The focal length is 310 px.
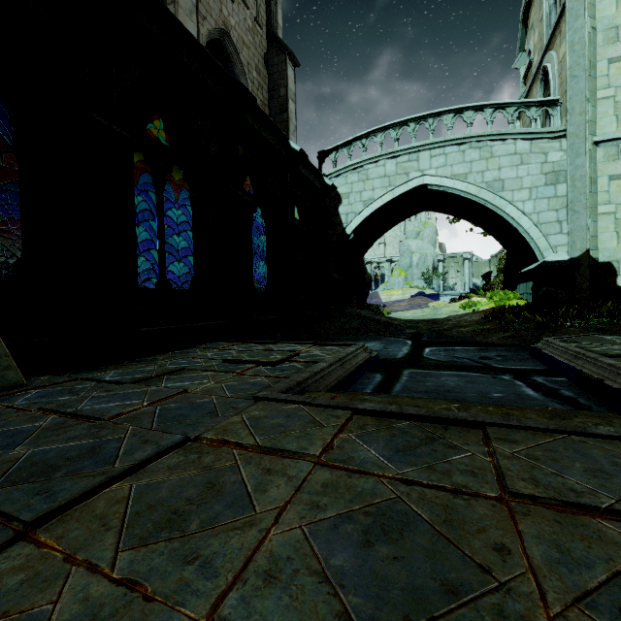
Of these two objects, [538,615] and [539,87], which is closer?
[538,615]

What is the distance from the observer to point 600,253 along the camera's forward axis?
396 inches

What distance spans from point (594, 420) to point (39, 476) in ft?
10.6

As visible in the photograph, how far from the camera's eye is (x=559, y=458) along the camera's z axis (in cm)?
148

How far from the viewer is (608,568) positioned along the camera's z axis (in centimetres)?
91

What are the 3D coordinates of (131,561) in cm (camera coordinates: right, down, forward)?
(-57, 80, 99)

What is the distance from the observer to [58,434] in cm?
199

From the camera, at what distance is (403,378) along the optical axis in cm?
432

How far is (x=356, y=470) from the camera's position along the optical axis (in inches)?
58.0

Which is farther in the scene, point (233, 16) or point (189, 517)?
point (233, 16)

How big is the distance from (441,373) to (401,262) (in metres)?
46.3

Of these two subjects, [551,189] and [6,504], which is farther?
[551,189]

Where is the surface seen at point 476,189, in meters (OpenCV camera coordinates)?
(6.19, -4.49, 11.55)

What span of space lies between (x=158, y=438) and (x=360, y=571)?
138 cm

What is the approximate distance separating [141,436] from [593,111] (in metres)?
14.7

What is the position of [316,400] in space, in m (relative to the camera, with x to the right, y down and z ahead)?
(0.05, 0.69, 2.38)

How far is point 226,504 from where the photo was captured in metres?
1.26

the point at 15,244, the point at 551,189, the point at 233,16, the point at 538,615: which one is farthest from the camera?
the point at 15,244

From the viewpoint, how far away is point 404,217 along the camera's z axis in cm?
1552

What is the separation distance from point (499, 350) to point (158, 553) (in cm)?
702

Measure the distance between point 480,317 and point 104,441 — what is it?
1221 centimetres

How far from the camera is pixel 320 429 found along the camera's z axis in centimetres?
189

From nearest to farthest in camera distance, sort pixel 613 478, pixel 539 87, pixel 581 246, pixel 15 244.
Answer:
pixel 613 478
pixel 581 246
pixel 539 87
pixel 15 244
